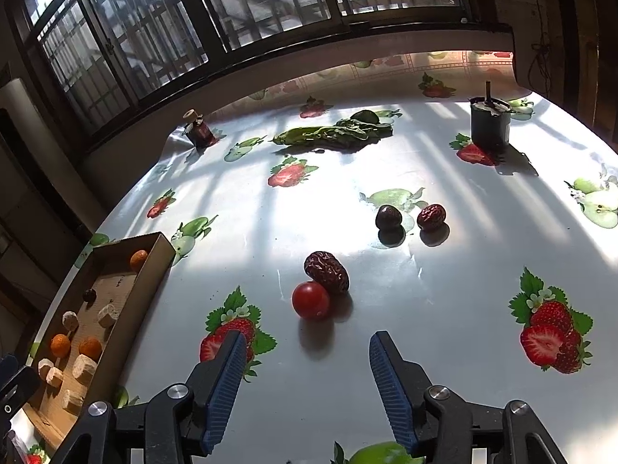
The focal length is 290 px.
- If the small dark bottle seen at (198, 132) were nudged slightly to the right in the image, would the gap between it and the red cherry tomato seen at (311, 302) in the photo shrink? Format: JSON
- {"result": "yes"}
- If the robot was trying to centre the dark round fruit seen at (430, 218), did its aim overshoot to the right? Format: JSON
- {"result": "no"}
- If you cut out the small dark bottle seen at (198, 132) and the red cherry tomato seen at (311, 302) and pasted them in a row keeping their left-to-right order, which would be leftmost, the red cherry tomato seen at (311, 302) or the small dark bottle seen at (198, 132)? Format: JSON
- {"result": "the small dark bottle"}
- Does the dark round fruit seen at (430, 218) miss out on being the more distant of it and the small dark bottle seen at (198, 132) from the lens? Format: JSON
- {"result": "yes"}
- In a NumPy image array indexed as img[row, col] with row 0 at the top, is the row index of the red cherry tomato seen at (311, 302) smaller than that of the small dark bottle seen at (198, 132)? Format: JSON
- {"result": "no"}
